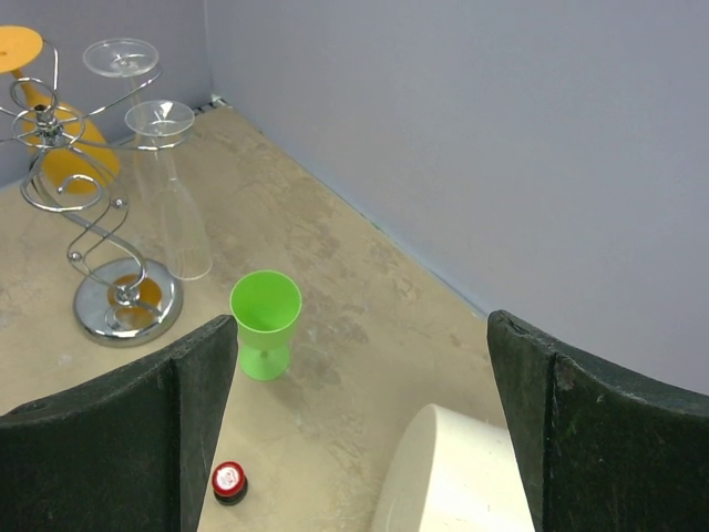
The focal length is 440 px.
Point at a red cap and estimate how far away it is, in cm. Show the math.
Position in the image: (227, 477)
Edge pixels: (228, 461), (228, 495)
Size in pixels = 495 - 461 = 34 px
True size ≈ 3.5 cm
Distance from the camera = focal length * true size / size in pixels = 440 * 3.5 / 34 = 45.3 cm
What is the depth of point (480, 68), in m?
0.558
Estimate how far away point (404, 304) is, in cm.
75.0
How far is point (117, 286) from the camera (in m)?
0.615
